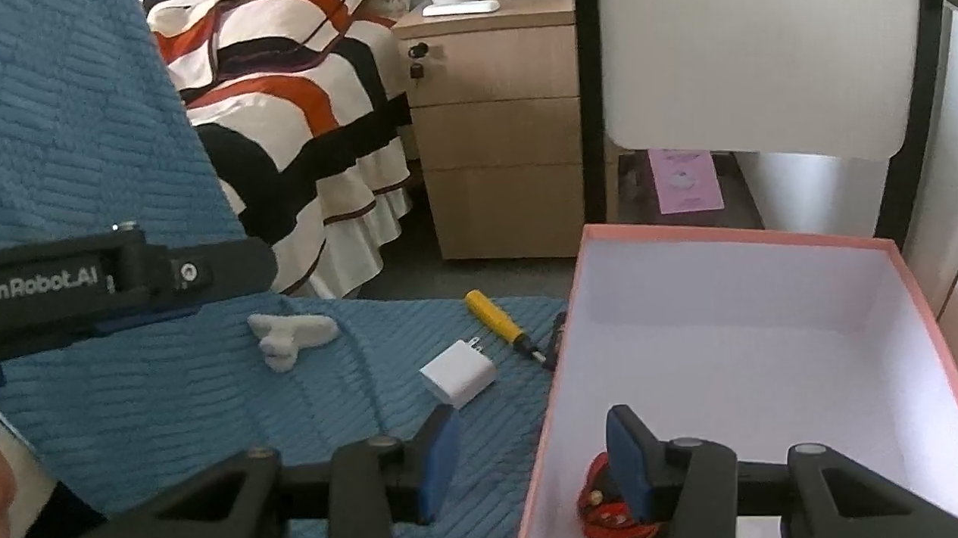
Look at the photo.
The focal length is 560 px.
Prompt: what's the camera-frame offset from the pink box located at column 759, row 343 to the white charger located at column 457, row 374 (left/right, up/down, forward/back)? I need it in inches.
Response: left by 11.5 inches; down by 1.0 inches; back by 0.7 inches

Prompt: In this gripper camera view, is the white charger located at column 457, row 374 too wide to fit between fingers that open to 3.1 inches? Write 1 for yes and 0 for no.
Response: 0

